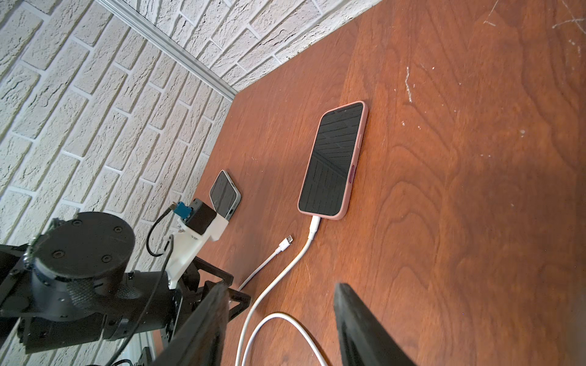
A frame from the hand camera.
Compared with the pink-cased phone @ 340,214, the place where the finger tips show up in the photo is lower.
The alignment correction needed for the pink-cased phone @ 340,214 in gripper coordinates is 6.4 centimeters to the right and 4.9 centimeters down.
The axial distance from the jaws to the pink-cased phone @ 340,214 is 13.0 centimeters.
